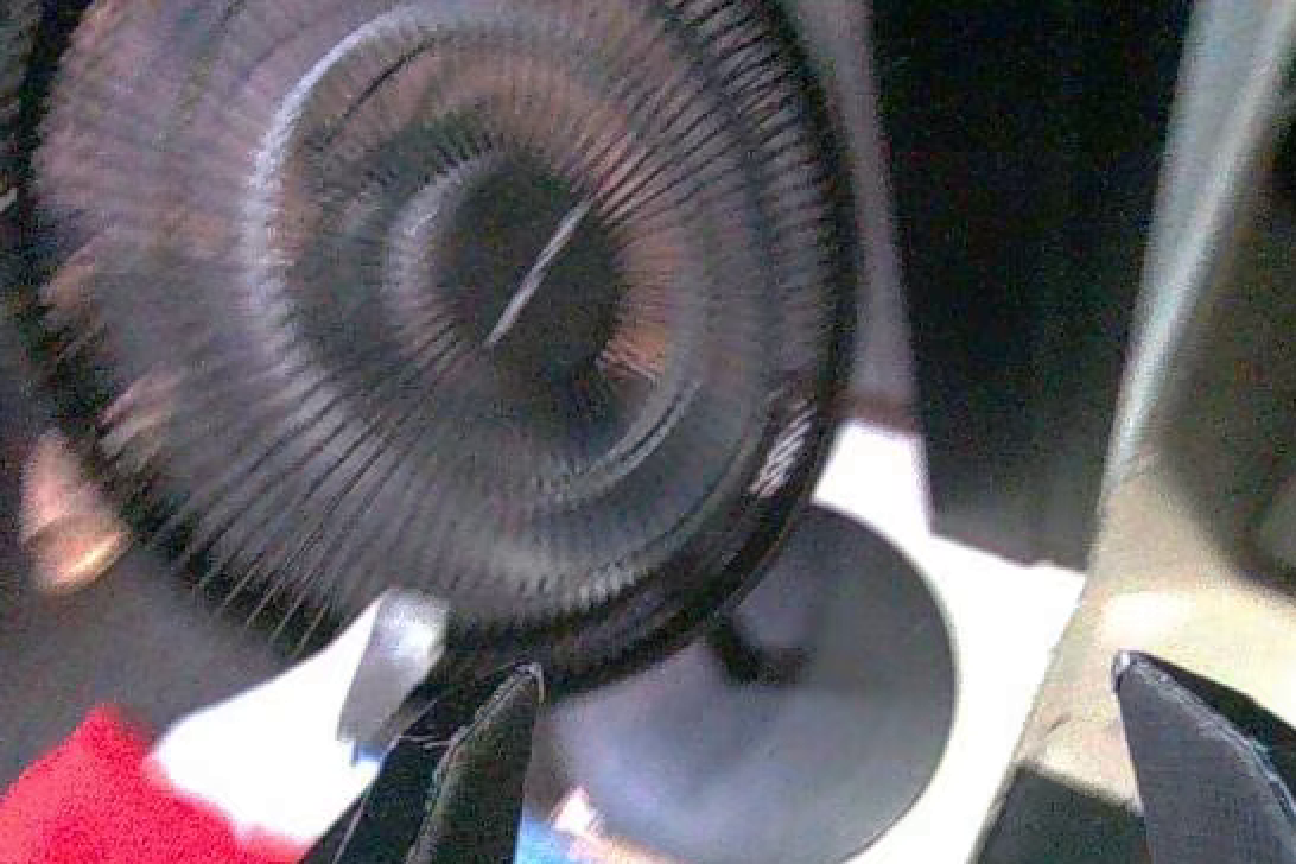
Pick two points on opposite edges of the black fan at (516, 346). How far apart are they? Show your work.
Physical span ≈ 30.5 cm
Endpoints: (34, 346), (848, 346)
Span in the image = 848 − 34 = 814 px
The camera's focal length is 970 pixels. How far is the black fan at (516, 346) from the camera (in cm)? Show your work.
Distance = focal length × physical span / span in the image = 970 × 30.5 / 814 = 36.3 cm
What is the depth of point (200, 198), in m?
0.34
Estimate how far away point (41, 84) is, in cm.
30.2
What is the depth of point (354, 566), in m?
0.38
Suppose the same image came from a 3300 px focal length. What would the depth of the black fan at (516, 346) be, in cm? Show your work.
Distance = focal length × physical span / span in the image = 3300 × 30.5 / 814 = 123.6 cm
